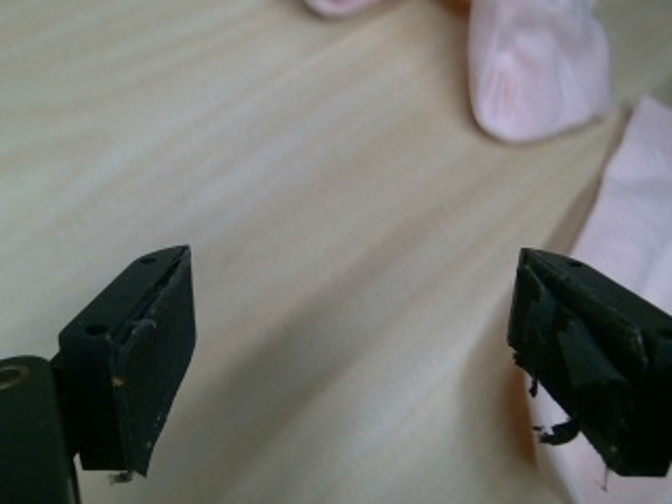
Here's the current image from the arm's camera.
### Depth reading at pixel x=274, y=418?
0.136 metres

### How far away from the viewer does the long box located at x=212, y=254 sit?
not in the image

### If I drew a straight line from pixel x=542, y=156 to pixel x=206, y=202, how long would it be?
0.136 metres

